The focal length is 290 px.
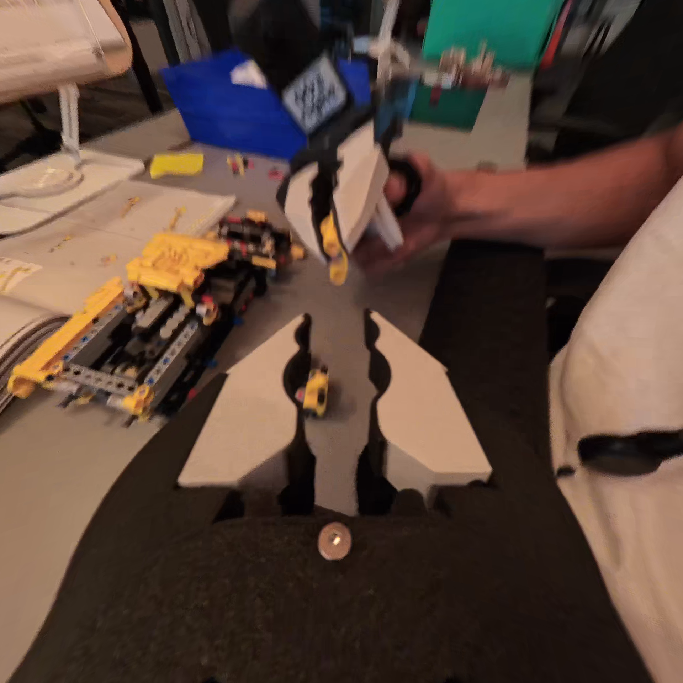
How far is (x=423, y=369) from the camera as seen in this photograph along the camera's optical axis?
0.096 m

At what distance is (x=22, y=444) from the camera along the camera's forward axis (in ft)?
0.655

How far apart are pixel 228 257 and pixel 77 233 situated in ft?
0.734

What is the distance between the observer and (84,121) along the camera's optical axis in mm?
2206

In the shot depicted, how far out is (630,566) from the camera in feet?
0.515

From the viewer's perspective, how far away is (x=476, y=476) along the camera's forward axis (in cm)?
6.4

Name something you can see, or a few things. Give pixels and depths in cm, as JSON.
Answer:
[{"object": "green bin", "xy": [476, 37], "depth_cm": 96.0}, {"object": "blue bin", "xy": [229, 107], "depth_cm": 45.6}, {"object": "grey table", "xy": [55, 480], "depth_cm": 18.6}, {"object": "open instruction booklet", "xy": [111, 229], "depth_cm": 35.6}]

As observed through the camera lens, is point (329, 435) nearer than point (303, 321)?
No

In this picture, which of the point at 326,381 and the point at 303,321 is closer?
the point at 303,321

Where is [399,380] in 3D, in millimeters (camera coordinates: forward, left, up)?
(91, -18, -12)

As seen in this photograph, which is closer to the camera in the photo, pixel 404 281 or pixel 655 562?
pixel 655 562

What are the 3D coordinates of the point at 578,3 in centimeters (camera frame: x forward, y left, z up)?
(398.1, -328.9, 469.7)

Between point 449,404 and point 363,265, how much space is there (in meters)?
0.189

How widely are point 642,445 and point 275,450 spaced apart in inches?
7.25

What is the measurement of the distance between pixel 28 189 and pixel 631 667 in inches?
25.43

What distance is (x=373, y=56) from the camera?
815 mm

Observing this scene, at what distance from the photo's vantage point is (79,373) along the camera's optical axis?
19.0cm

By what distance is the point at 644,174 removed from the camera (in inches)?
10.31
